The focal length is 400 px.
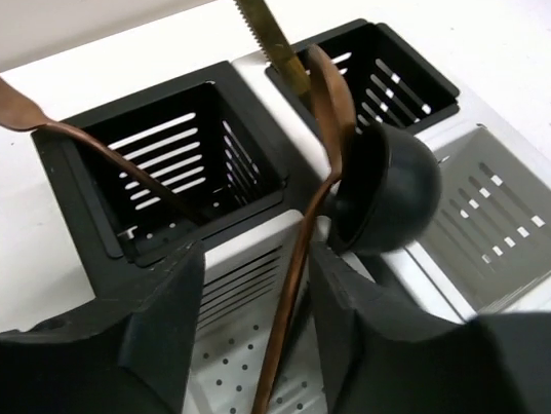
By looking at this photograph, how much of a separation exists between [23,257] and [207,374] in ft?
0.534

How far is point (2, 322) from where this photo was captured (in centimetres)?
26.6

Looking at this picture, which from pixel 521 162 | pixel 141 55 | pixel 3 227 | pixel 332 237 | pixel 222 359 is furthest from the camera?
pixel 141 55

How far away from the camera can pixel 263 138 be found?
195mm

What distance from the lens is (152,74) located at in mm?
387

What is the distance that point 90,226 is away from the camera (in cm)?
16.6

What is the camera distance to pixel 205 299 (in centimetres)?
19.1

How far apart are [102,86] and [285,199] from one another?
281 millimetres

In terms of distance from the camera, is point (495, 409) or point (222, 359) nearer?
point (495, 409)

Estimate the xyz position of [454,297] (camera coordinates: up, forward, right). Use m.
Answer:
(-0.036, 0.163, 0.072)

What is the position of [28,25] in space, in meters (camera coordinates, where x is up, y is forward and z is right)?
(0.167, 0.362, -0.228)

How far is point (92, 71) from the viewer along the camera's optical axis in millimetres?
383

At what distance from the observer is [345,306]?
0.084 metres

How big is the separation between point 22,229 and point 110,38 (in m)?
0.220

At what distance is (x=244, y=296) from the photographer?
223 mm

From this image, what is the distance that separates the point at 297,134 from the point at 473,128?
3.58 inches

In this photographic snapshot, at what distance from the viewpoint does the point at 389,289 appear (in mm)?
164

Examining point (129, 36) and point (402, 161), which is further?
point (129, 36)

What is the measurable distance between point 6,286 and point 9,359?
0.286 metres

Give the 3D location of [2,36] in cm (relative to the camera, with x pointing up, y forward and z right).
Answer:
(15.4, 35.6, -24.8)

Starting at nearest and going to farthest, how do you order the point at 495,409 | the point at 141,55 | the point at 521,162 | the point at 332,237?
the point at 495,409
the point at 332,237
the point at 521,162
the point at 141,55

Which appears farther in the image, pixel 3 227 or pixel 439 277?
pixel 3 227

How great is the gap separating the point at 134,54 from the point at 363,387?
40.9 cm
